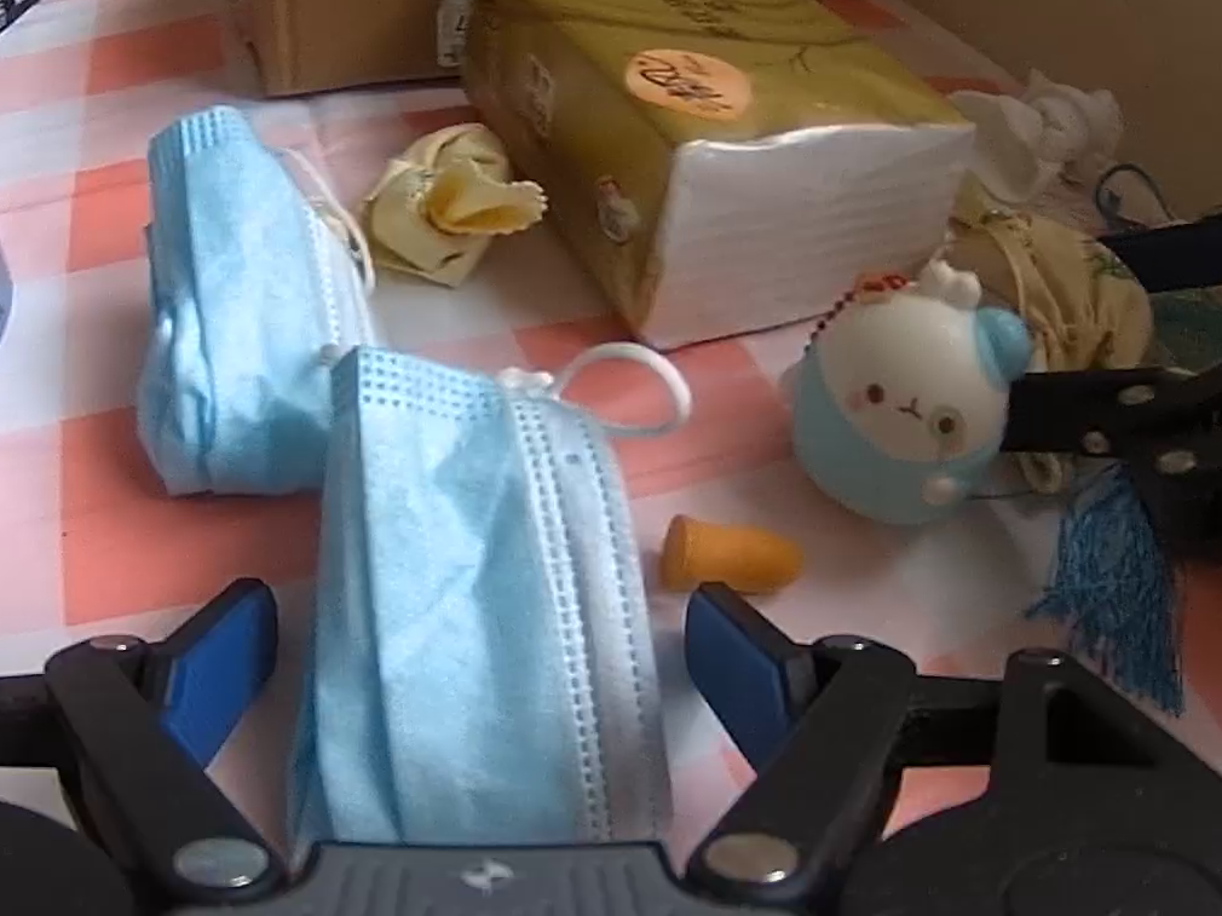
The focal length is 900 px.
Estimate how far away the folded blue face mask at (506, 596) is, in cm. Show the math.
Actual span: about 5.0 cm
Edges: (315, 595), (646, 597)
Span in pixels = sqrt((646 - 315)^2 + (597 - 595)^2) = 331 px
Distance = focal length * actual span / span in pixels = 900 * 5.0 / 331 = 13.6 cm
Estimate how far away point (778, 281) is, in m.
0.213
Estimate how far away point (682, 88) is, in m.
0.191
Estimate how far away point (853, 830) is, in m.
0.065
